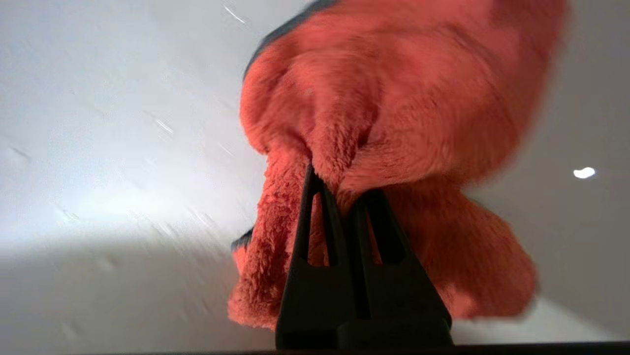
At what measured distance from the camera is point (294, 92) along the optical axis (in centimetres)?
12.3

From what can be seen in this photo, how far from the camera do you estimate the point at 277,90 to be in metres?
0.13
